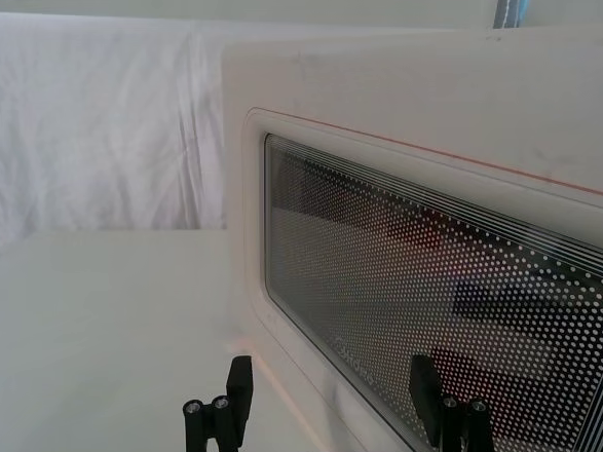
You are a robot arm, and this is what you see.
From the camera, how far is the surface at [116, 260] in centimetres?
52.5 cm
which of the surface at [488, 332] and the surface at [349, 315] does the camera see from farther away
The surface at [349, 315]
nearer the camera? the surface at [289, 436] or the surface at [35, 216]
The surface at [289, 436]
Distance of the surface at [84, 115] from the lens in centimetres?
61.7 cm
